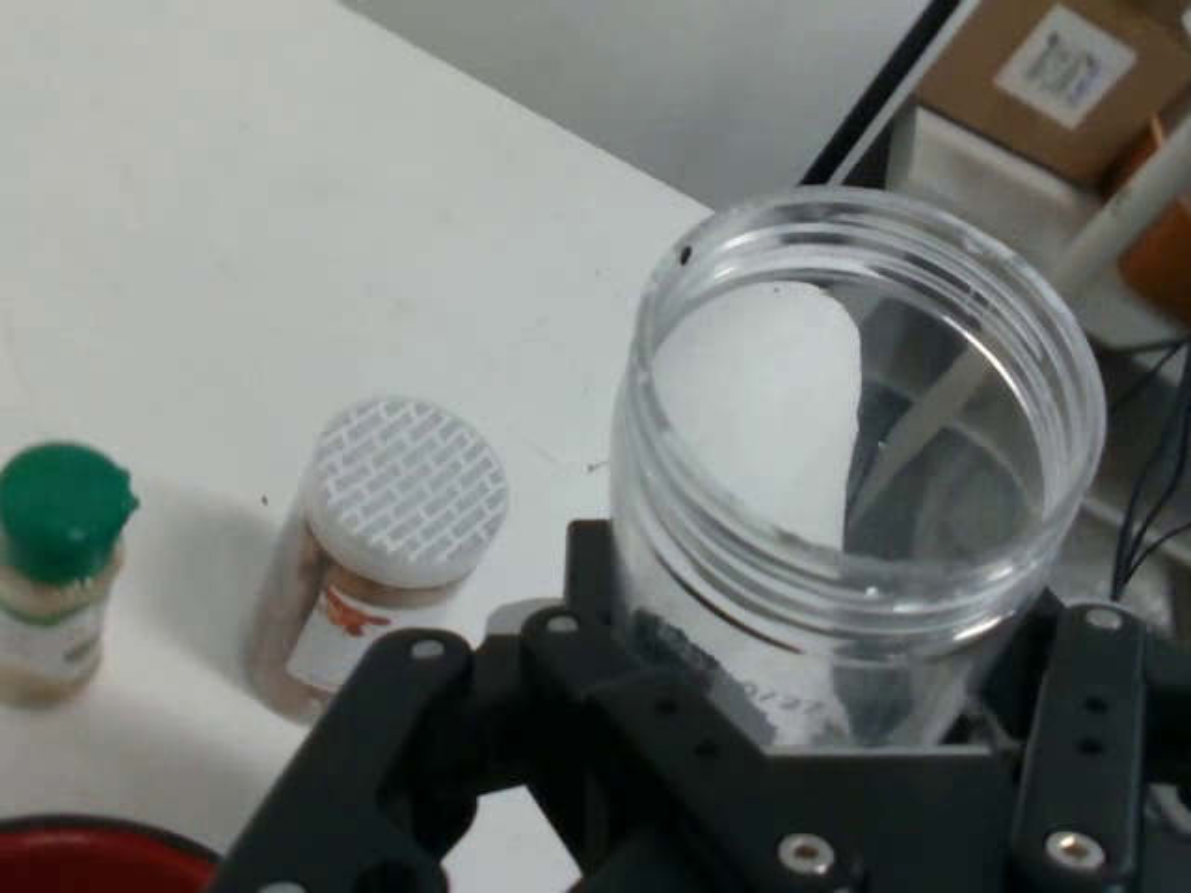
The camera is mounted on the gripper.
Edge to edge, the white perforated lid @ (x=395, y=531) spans 6cm.
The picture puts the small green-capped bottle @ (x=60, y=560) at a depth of 32cm.
